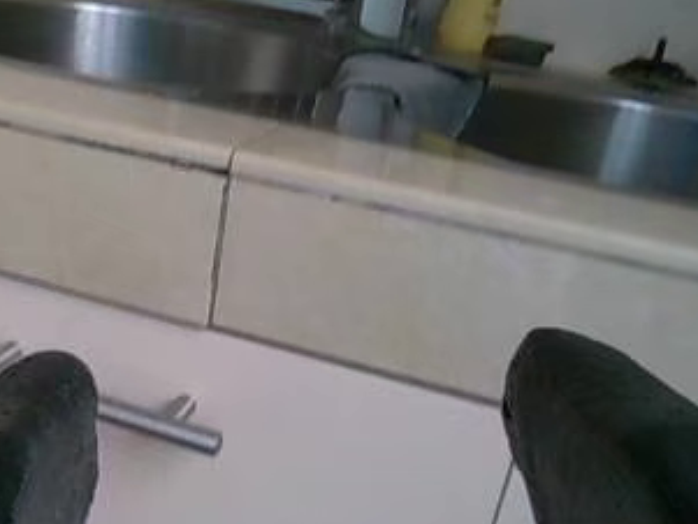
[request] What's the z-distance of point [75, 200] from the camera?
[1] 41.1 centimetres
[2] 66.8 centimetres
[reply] [1]
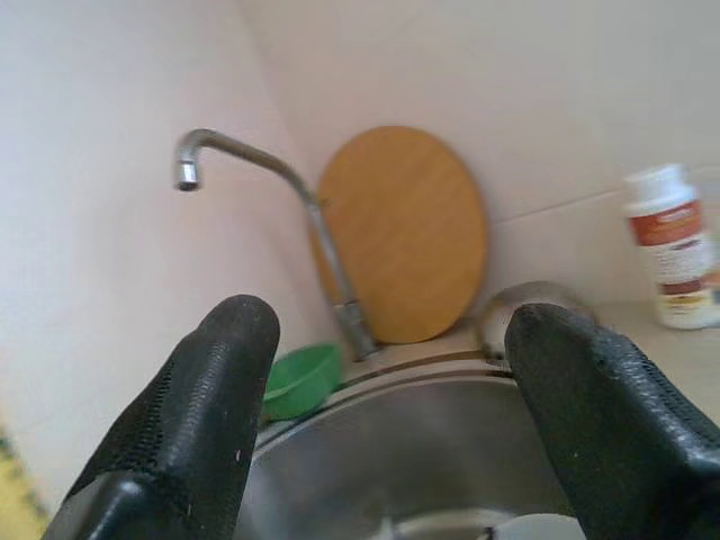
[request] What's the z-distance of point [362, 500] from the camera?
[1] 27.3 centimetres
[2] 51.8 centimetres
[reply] [2]
